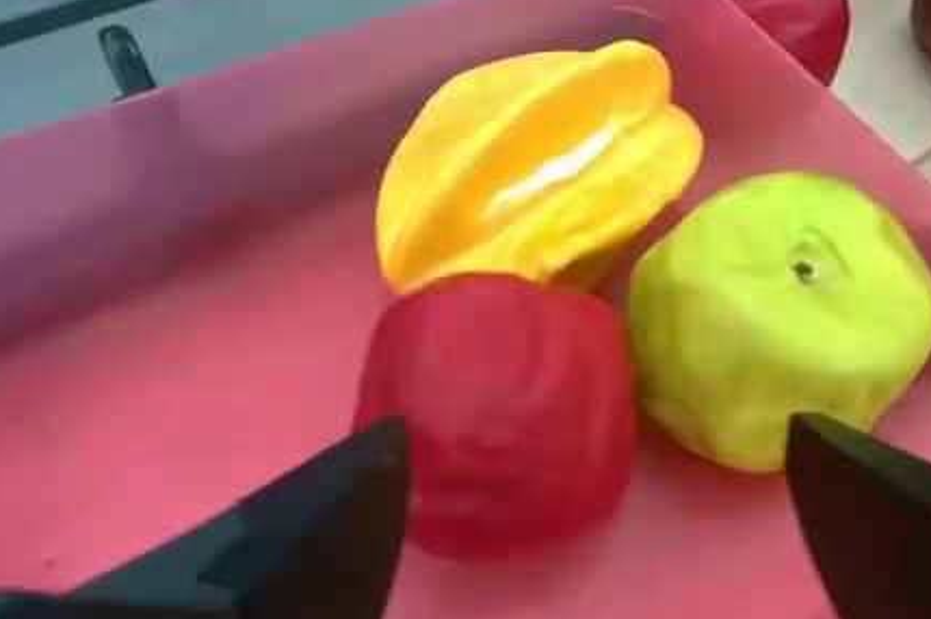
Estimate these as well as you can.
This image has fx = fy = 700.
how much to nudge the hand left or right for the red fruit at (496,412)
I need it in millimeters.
Left 19 millimeters

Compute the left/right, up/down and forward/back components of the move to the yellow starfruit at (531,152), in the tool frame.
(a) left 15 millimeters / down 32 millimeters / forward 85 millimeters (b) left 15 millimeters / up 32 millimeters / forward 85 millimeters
(b)

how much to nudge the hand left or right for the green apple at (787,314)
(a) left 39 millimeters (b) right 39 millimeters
(b)

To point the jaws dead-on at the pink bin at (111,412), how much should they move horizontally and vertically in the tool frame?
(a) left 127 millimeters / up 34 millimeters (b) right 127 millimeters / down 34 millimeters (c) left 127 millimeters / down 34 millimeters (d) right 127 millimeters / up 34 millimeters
(c)

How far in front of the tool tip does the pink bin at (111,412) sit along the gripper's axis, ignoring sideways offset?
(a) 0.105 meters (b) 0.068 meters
(b)

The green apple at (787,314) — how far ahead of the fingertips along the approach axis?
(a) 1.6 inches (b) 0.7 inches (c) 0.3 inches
(a)

